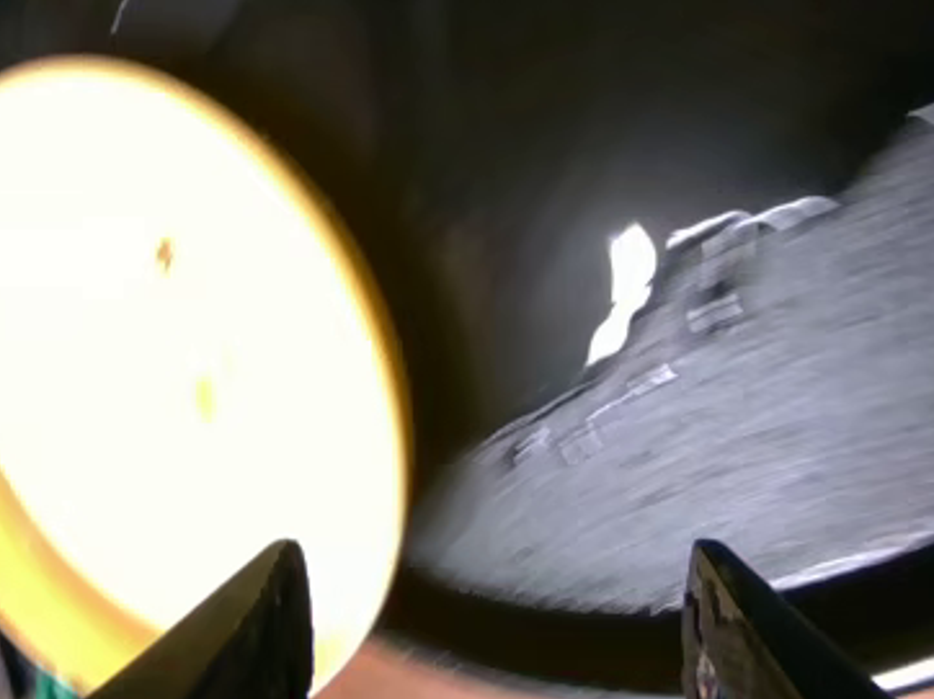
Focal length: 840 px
Question: What horizontal direction, left or right, takes the plate located at column 132, row 362 to the tray located at column 909, row 362 in this picture?
Answer: Right.

Question: In terms of distance from the camera, is the plate located at column 132, row 362 closer or farther than the tray located at column 909, row 362?
Answer: Farther.

